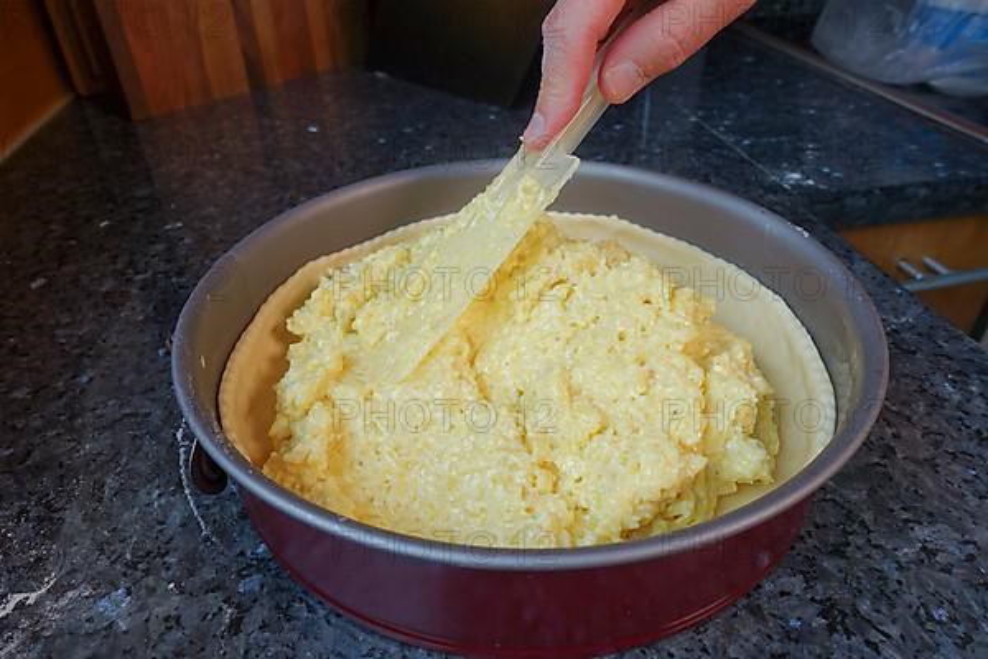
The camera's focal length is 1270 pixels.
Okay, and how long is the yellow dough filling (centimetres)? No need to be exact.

19

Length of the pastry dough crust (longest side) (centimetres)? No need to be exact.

24

